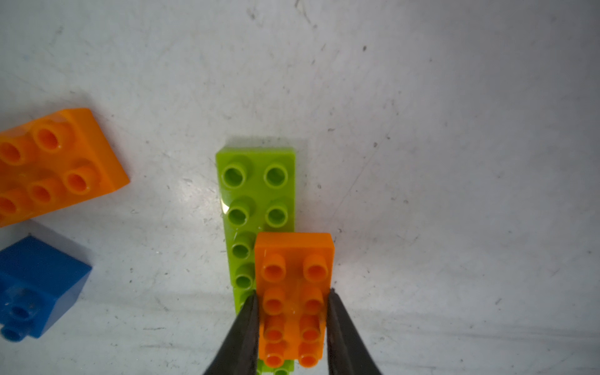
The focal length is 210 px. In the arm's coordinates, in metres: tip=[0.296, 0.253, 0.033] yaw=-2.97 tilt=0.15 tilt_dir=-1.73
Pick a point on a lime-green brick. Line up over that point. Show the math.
Lime-green brick: at (257, 172)
Going straight down, the gripper lands at: (296, 307)
Offset right in the image ≈ -0.016 m
Offset up in the image ≈ 0.056 m
Image right, in the arm's axes = (cos(yaw), sin(yaw)) = (cos(-2.97), sin(-2.97)) = (-0.985, -0.171)
Image up, in the arm's axes = (-sin(yaw), cos(yaw)) = (0.171, -0.985)
Move = offset right × image right + offset up × image up = -0.016 × (-0.985, -0.171) + 0.056 × (0.171, -0.985) = (0.025, -0.052) m
Target = tip + move = (0.296, 0.253) + (0.025, -0.052) = (0.321, 0.201) m
Distance to move = √(0.025² + (-0.052)²) = 0.058 m
Lined up before the move (within 0.02 m)? 0.058 ≥ 0.02, so no
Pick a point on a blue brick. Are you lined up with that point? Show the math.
Blue brick: at (53, 282)
Going straight down, the gripper lands at: (296, 307)
Offset right in the image ≈ -0.111 m
Offset up in the image ≈ 0.008 m
Image right, in the arm's axes = (cos(yaw), sin(yaw)) = (cos(-2.97), sin(-2.97)) = (-0.985, -0.171)
Image up, in the arm's axes = (-sin(yaw), cos(yaw)) = (0.171, -0.985)
Move = offset right × image right + offset up × image up = -0.111 × (-0.985, -0.171) + 0.008 × (0.171, -0.985) = (0.111, 0.011) m
Target = tip + move = (0.296, 0.253) + (0.111, 0.011) = (0.407, 0.264) m
Distance to move = √(0.111² + 0.011²) = 0.112 m
Lined up (within 0.02 m)? 0.112 ≥ 0.02, so no
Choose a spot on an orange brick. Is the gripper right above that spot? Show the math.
Orange brick: at (61, 167)
Going straight down, the gripper lands at: (296, 307)
Offset right in the image ≈ -0.093 m
Offset up in the image ≈ 0.058 m
Image right, in the arm's axes = (cos(yaw), sin(yaw)) = (cos(-2.97), sin(-2.97)) = (-0.985, -0.171)
Image up, in the arm's axes = (-sin(yaw), cos(yaw)) = (0.171, -0.985)
Move = offset right × image right + offset up × image up = -0.093 × (-0.985, -0.171) + 0.058 × (0.171, -0.985) = (0.102, -0.041) m
Target = tip + move = (0.296, 0.253) + (0.102, -0.041) = (0.398, 0.212) m
Distance to move = √(0.102² + (-0.041)²) = 0.110 m
Lined up (within 0.02 m)? 0.110 ≥ 0.02, so no
